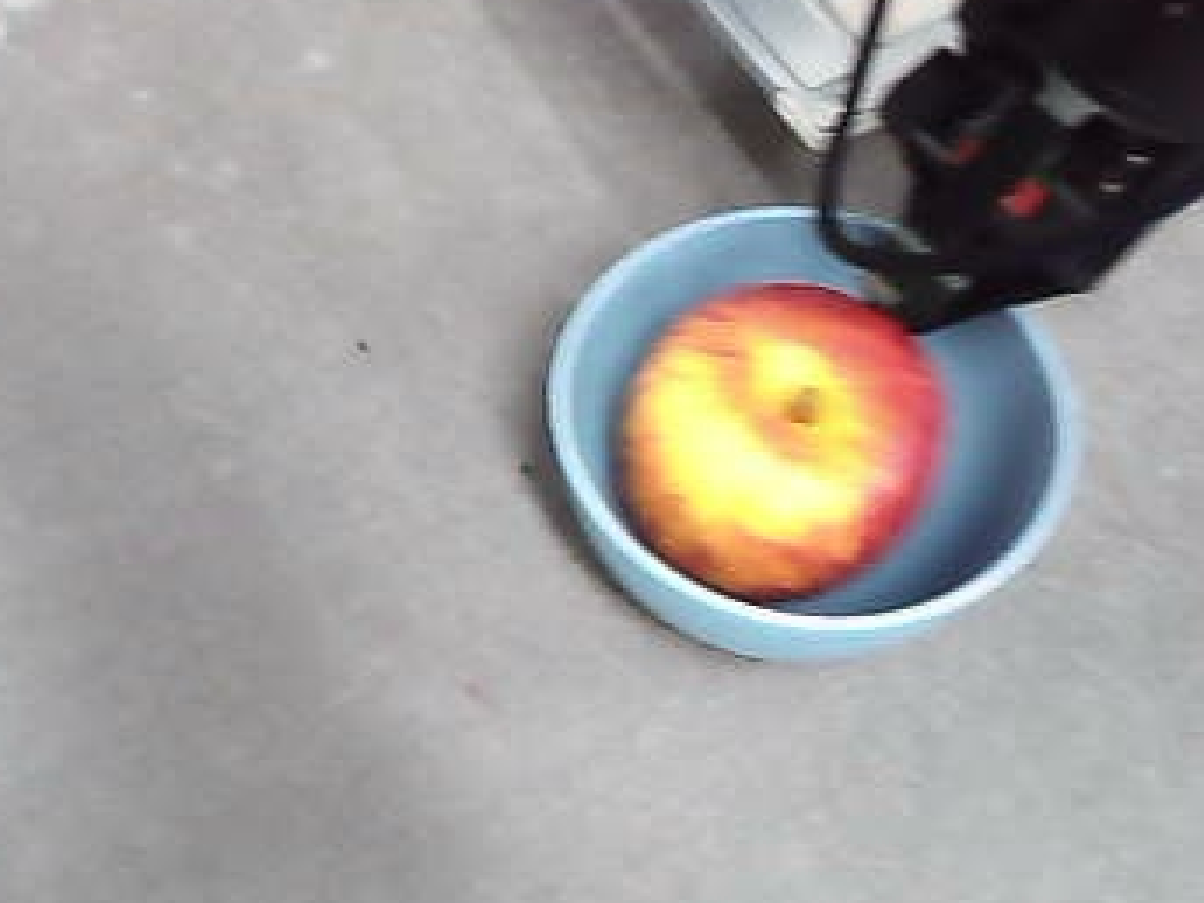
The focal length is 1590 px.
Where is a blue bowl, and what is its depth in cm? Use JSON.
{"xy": [1002, 484], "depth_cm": 38.3}
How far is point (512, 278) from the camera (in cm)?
46.1
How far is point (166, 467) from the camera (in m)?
0.438
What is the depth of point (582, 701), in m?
0.409
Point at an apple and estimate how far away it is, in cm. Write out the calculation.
Position in the image: (785, 414)
Edge pixels: (707, 583), (849, 298)
Size in the image = √((849 - 707)² + (583 - 298)²) = 318 px
Physical size ≈ 7.5 cm
Depth = focal length × physical size / size in the image = 1590 × 7.5 / 318 = 37.5 cm
